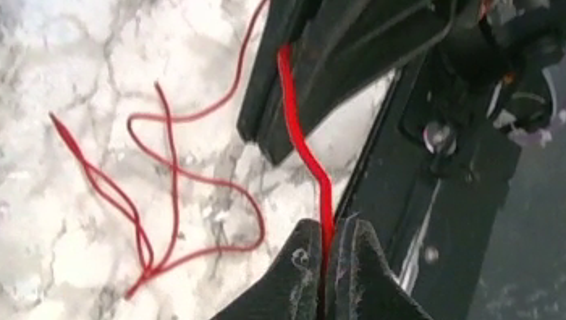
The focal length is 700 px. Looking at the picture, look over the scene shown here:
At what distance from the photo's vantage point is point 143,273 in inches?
18.06

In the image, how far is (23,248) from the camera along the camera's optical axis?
44.1 cm

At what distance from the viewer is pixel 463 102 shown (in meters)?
0.584

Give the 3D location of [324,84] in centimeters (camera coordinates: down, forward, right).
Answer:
(-2.4, 22.0, 1.3)

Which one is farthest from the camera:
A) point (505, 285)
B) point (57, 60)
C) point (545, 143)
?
point (545, 143)

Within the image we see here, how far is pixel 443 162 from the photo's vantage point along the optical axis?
56.1 cm

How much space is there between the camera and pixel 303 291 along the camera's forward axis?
10.1cm

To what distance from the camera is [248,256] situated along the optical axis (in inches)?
19.23

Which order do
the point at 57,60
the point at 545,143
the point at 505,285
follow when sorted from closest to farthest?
the point at 57,60
the point at 505,285
the point at 545,143

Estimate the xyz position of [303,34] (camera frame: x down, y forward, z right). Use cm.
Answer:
(-3.7, 20.5, 0.6)

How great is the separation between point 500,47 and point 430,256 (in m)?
0.169

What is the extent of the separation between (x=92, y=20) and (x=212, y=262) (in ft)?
0.610

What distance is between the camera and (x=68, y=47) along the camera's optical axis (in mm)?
488

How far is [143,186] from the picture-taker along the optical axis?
1.567 ft

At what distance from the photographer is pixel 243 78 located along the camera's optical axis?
1.734ft

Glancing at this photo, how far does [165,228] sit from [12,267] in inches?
3.66

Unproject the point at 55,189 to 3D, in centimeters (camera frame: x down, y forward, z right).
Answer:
(1.9, 45.7, -14.0)

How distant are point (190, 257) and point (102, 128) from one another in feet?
0.338

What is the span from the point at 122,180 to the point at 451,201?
256mm

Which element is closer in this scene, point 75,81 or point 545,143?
point 75,81

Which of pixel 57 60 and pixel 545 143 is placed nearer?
pixel 57 60

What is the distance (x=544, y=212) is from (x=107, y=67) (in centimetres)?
37.6
